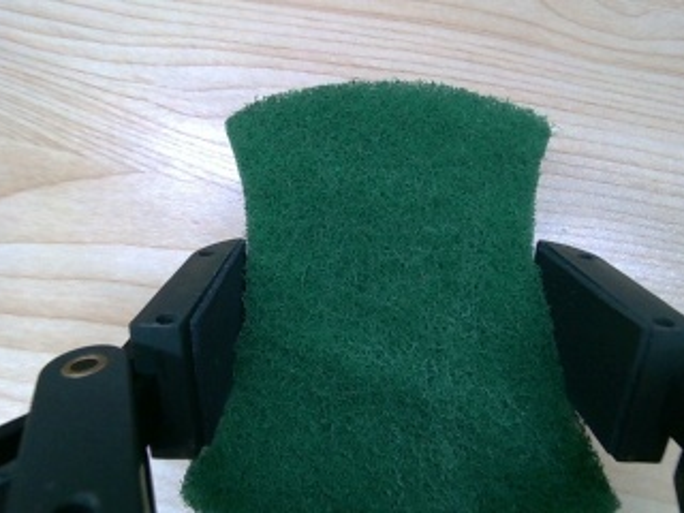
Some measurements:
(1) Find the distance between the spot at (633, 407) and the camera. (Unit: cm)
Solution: Close to 7 centimetres.
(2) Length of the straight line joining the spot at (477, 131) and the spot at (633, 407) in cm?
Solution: approx 6 centimetres
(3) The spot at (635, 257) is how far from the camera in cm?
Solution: 13 centimetres from the camera.
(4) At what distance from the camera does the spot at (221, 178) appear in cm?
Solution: 14 centimetres or so.
